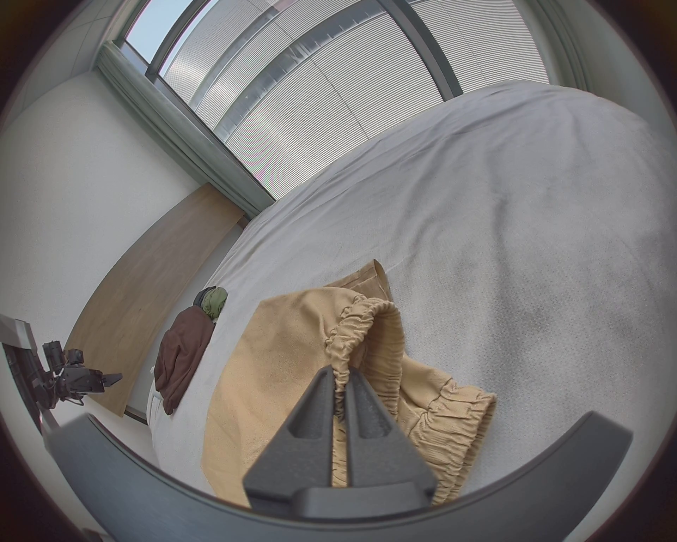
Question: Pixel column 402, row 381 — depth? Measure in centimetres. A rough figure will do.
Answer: About 10 centimetres.

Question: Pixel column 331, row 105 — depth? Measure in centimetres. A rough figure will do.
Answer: About 85 centimetres.

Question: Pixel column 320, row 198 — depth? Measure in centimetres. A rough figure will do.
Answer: About 54 centimetres.

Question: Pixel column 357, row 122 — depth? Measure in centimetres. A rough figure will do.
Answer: About 91 centimetres.

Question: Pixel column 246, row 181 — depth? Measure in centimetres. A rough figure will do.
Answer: About 113 centimetres.

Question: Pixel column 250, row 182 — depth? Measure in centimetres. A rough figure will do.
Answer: About 115 centimetres.

